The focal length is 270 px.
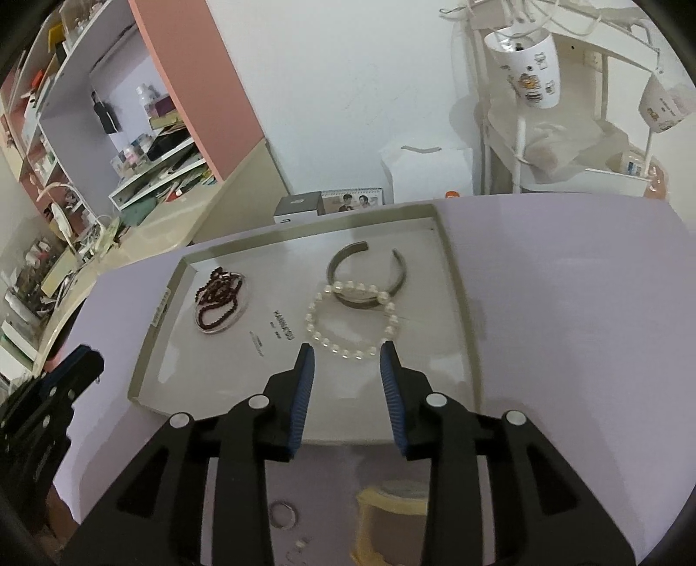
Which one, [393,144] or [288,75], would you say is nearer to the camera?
[288,75]

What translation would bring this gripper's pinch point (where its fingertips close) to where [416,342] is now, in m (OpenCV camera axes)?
(0.047, 0.005, 0.050)

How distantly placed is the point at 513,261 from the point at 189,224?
50.5 centimetres

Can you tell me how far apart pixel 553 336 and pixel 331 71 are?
674 mm

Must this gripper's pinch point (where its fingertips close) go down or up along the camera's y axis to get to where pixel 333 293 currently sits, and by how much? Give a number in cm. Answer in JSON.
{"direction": "up", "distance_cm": 2.8}

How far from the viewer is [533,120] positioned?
0.958ft

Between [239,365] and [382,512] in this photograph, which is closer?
[382,512]

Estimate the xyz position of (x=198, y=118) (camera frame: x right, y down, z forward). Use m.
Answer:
(-0.301, -0.333, 0.405)

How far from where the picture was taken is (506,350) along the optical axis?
0.157 metres

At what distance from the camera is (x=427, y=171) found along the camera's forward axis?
0.605 metres

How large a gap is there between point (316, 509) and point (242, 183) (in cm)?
62.2

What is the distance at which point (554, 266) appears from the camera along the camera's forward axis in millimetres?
181

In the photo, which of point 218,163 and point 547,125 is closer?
point 547,125

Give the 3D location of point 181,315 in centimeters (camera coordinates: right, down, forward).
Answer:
(-18.9, 3.6, 26.3)

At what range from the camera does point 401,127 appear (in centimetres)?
60.1

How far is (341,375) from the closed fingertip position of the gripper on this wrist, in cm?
5.7

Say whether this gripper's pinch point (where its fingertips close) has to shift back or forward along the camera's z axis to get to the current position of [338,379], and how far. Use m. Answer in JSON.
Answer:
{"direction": "forward", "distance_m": 0.048}

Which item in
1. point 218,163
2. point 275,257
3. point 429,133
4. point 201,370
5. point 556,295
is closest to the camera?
point 556,295

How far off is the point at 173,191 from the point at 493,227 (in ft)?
2.341

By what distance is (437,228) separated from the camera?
224 mm

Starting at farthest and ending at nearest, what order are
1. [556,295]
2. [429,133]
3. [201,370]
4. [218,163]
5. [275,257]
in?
[429,133] > [218,163] > [275,257] > [201,370] > [556,295]

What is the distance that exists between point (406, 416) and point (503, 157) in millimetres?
562

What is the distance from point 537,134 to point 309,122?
54.7cm

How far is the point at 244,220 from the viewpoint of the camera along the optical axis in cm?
57.6

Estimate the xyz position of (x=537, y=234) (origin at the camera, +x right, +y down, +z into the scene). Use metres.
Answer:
(0.180, -0.046, 0.205)

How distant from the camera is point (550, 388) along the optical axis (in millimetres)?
130

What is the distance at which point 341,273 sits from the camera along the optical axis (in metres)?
0.234
